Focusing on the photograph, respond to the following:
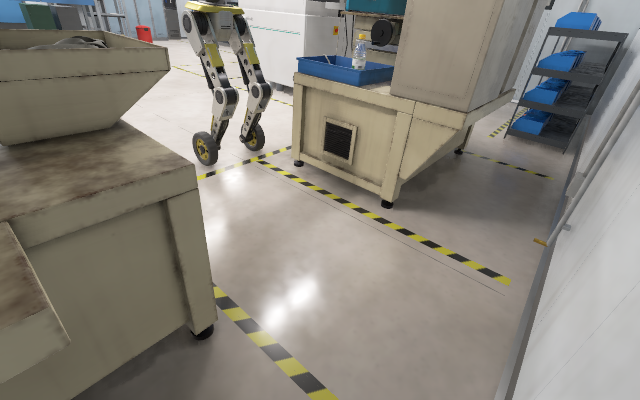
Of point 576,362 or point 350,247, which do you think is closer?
point 576,362

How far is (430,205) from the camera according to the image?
1693 mm

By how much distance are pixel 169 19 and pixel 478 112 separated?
816.7cm

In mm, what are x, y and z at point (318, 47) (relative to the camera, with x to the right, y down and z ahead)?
(-17, -1685, 3360)

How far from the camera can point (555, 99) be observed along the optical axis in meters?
2.62

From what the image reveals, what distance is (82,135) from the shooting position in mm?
724

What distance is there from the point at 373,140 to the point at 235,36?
96.3 cm

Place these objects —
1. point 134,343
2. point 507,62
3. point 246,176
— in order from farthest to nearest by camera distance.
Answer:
1. point 246,176
2. point 507,62
3. point 134,343

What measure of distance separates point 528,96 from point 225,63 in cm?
445.9

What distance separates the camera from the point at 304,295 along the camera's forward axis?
3.568ft

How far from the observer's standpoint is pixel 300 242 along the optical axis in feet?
4.38

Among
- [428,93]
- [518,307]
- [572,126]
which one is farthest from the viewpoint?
[572,126]

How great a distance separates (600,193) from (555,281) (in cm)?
33.3

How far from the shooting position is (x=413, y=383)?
0.85 meters

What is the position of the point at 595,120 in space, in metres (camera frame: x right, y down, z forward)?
(2.535, -0.731, 2.798)

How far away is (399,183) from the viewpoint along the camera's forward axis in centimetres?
156.0

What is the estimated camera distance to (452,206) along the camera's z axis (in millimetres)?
1703

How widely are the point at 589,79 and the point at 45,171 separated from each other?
3228mm

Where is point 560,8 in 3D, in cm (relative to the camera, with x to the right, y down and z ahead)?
(287.9, -229.2, 364.0)

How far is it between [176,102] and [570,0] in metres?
4.59

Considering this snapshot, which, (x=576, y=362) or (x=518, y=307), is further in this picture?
(x=518, y=307)

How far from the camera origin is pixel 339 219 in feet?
4.95

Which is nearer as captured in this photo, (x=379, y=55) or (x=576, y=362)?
(x=576, y=362)
